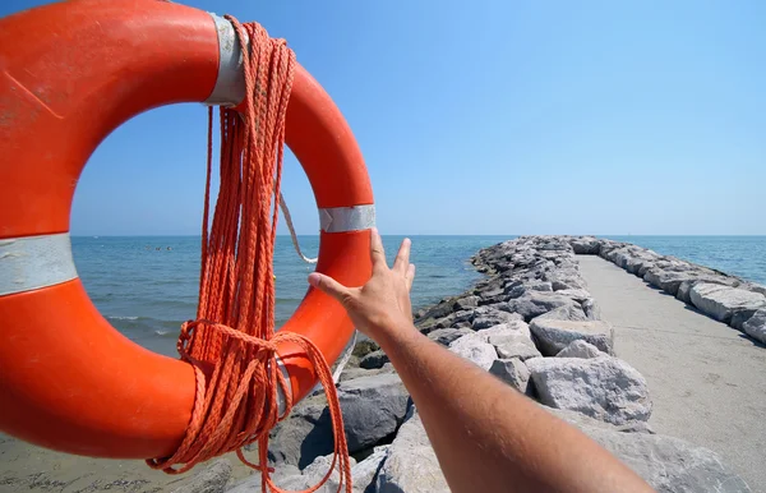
Judging by eye, the white reflective stripe on buoy @ 227,67 is 77.7 cm from the camera.
